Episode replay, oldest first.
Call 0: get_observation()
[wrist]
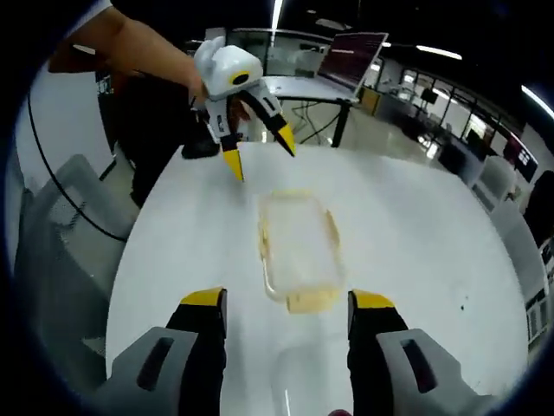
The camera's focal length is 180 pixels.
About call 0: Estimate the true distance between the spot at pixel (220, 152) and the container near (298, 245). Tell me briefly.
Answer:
Best guess: 30.6 cm.
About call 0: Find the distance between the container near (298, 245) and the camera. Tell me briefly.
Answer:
26.2 cm from the camera.
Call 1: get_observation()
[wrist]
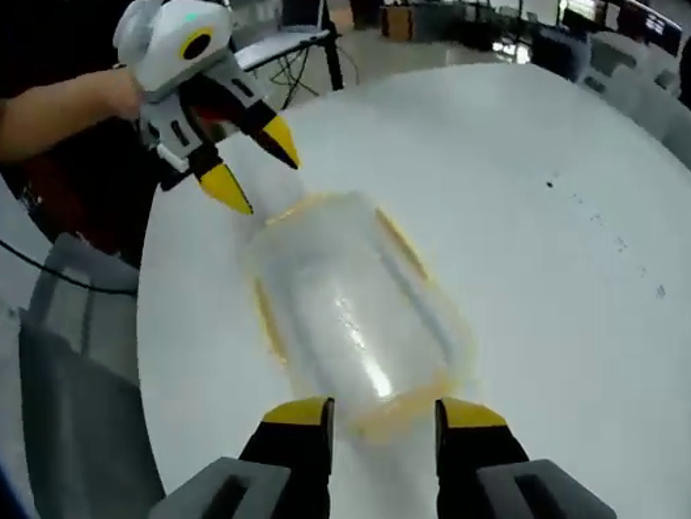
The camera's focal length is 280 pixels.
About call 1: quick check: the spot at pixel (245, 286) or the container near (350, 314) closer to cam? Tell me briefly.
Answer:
the container near (350, 314)
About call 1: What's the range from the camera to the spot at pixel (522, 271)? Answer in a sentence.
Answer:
I'd estimate 22.9 cm.
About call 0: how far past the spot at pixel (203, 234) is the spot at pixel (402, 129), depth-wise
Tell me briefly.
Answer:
359.5 cm, approximately.
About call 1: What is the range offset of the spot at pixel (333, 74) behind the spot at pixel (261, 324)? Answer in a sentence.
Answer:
Depth difference is 46.9 cm.
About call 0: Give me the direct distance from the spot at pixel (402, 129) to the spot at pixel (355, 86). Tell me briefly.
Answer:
Best guess: 496.1 cm.
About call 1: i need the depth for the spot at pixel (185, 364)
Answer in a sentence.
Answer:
Its depth is about 25.4 cm.
